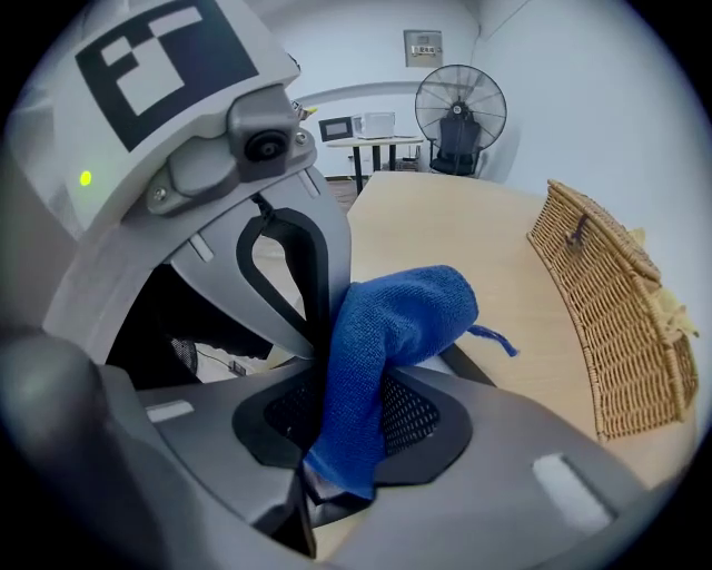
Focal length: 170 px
Relative to the camera, the blue terry cloth seen at (383, 334) sits at a depth of 0.091 m.
Relative to the camera, the surface at (385, 160) sits at a depth of 2.009 m.
Relative to the camera, the surface at (259, 283) sits at a depth of 0.076 m.
